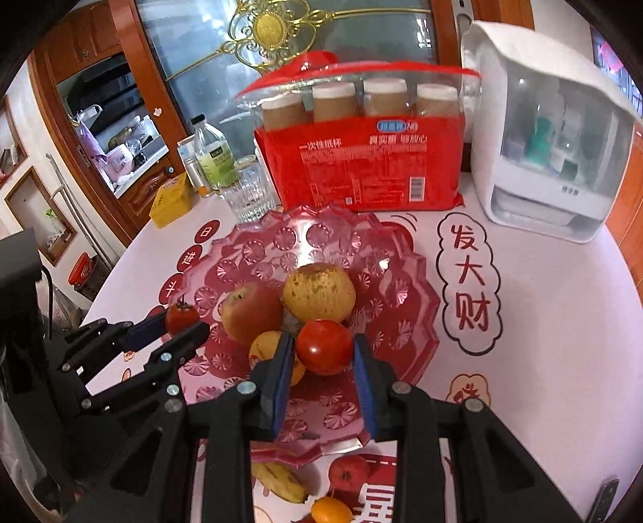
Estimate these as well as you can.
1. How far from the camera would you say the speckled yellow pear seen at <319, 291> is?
8.7 inches
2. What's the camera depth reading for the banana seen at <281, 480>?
5.9 inches
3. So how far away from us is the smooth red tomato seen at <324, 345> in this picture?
4.2 inches
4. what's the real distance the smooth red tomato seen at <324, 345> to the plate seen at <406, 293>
5.2 inches
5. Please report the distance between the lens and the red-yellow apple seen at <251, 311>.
9.1 inches
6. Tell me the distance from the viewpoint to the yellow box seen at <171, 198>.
19.2 inches
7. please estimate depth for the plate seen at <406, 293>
8.4 inches
